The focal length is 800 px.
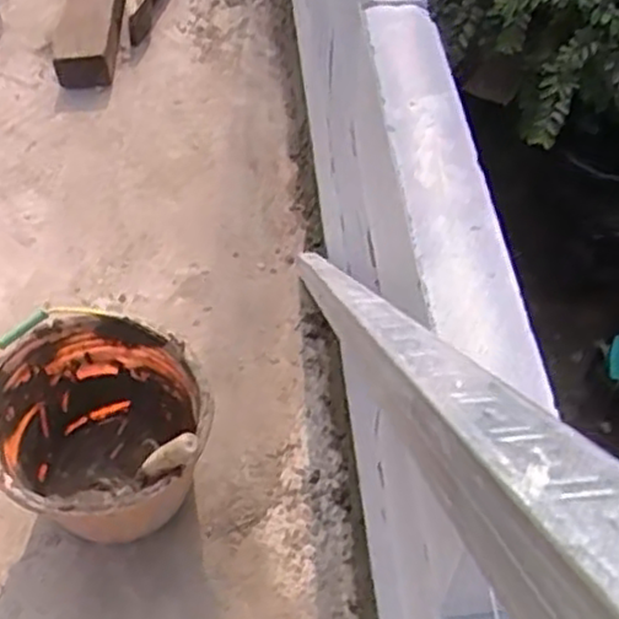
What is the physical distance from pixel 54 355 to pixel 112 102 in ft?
2.628

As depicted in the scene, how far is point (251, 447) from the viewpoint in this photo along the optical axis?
4.031ft

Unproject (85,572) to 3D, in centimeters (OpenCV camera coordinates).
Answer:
(-30.8, 36.2, 111.4)

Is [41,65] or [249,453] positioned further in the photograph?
[41,65]

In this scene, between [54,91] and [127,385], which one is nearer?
[127,385]

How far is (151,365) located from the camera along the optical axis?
1.165 m

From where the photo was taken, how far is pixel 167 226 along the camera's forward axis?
1.521 metres

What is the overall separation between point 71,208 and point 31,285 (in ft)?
0.693

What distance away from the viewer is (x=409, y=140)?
0.739m

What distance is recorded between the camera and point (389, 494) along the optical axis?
0.946 meters

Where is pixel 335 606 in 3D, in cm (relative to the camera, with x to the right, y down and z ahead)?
(3.6, 40.4, 109.2)

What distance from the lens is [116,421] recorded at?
48.75 inches

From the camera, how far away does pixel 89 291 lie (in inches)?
56.02

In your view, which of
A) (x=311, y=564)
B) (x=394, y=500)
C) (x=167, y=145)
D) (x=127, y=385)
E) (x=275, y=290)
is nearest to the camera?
(x=394, y=500)

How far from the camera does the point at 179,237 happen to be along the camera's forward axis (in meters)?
1.505

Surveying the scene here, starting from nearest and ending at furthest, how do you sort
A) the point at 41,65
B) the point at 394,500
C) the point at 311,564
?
the point at 394,500 < the point at 311,564 < the point at 41,65

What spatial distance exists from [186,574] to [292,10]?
4.420 feet

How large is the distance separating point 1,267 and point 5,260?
0.058 feet

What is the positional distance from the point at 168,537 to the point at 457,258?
700 mm

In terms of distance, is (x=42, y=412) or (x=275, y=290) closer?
(x=42, y=412)

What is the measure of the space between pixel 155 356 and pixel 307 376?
10.63 inches

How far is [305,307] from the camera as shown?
4.634ft

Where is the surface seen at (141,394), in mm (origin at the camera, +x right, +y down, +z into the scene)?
(-258, 132, 1247)
